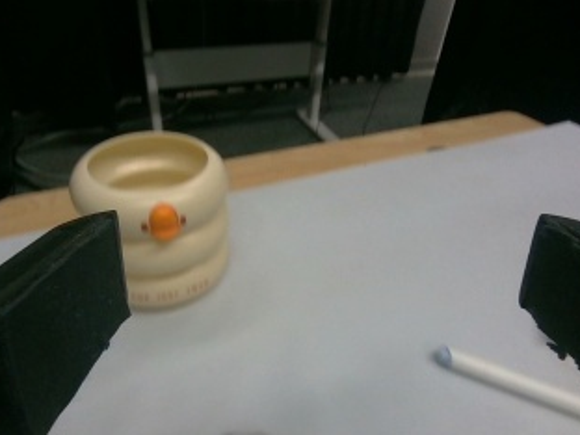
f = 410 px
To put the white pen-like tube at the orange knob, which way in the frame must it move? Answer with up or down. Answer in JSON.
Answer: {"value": "up"}
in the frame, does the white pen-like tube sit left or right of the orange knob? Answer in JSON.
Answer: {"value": "right"}
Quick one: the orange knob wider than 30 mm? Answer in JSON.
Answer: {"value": false}
